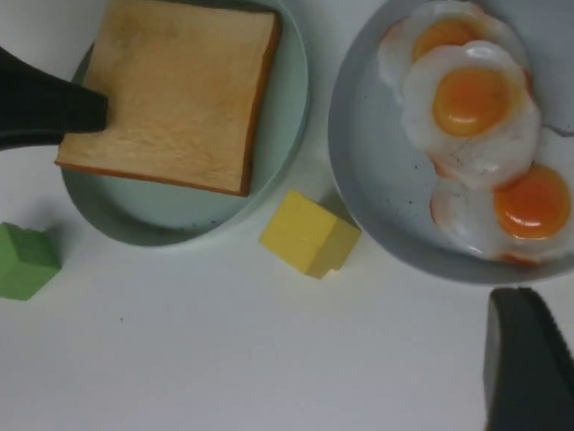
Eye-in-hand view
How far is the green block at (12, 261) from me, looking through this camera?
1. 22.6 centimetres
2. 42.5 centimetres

2.

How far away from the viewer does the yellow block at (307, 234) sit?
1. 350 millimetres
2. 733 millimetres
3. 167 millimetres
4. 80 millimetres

1.

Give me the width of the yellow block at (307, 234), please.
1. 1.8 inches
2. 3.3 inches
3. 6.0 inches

1.

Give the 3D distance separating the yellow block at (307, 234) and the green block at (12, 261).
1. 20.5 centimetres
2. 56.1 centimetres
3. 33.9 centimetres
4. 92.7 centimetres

1.

